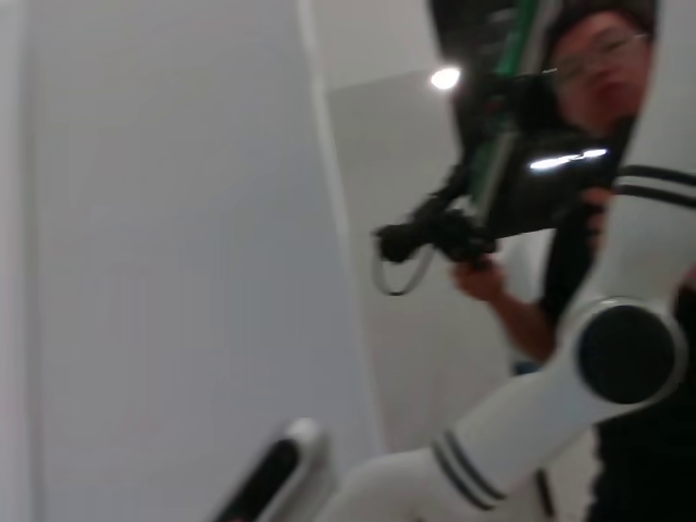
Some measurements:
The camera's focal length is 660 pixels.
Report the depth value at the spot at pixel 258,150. Looks like 81.4 cm.
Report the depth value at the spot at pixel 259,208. Looks like 79.5 cm.
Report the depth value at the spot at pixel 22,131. Looks like 86.1 cm.
